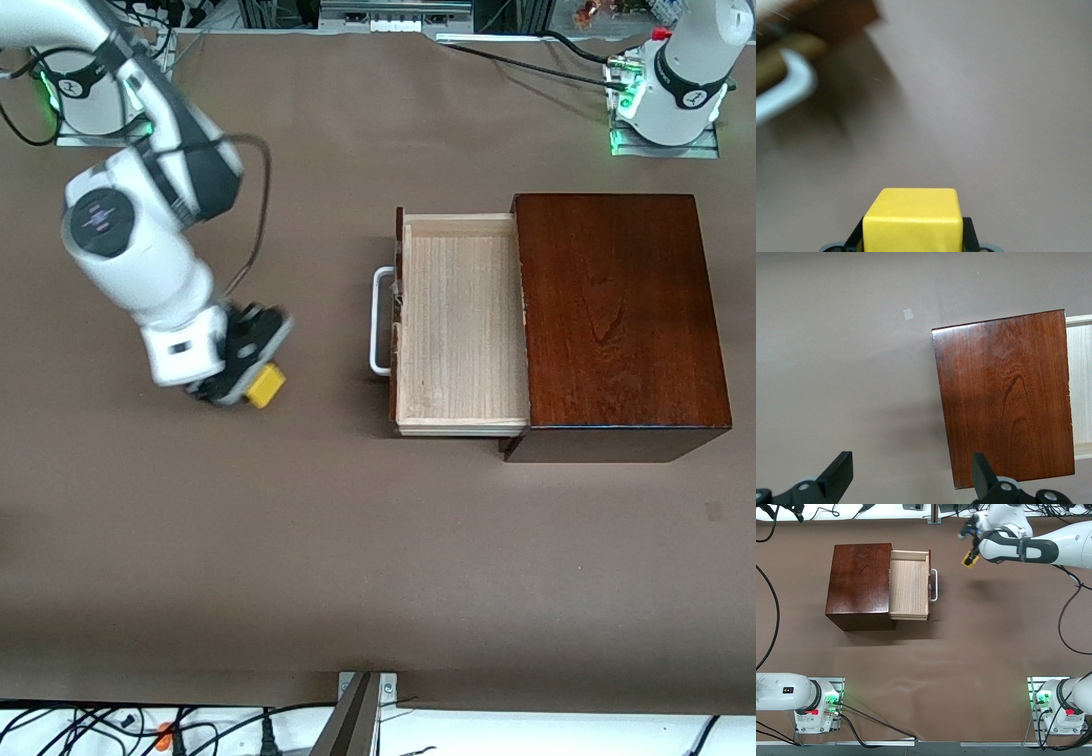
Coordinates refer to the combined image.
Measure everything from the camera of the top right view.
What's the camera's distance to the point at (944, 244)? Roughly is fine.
5 inches
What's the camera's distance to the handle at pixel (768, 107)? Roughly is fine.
9 inches
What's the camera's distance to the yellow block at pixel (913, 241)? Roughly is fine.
5 inches
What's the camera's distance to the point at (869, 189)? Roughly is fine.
13 inches
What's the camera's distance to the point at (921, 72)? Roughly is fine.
14 inches
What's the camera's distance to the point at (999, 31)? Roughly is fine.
14 inches
